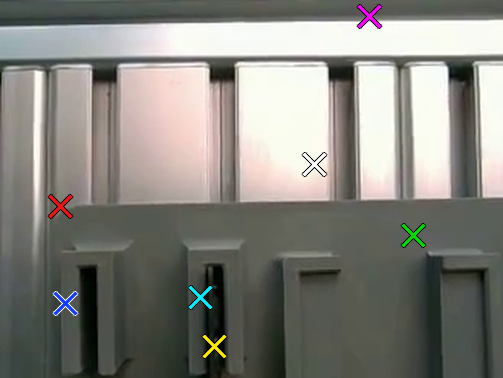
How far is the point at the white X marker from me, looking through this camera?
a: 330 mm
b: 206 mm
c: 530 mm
b: 206 mm
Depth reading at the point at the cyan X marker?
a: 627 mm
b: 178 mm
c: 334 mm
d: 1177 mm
b: 178 mm
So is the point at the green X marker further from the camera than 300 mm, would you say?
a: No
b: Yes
a: No
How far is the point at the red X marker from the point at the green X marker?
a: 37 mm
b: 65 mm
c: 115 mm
c: 115 mm
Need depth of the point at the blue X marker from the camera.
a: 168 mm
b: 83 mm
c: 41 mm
a: 168 mm
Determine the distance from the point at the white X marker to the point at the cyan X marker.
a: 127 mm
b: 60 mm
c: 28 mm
b: 60 mm
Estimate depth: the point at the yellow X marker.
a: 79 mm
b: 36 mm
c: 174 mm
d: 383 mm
c: 174 mm
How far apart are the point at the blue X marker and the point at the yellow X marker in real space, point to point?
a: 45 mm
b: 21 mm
a: 45 mm
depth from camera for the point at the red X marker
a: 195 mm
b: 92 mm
a: 195 mm
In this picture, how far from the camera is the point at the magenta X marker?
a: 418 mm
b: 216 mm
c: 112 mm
b: 216 mm
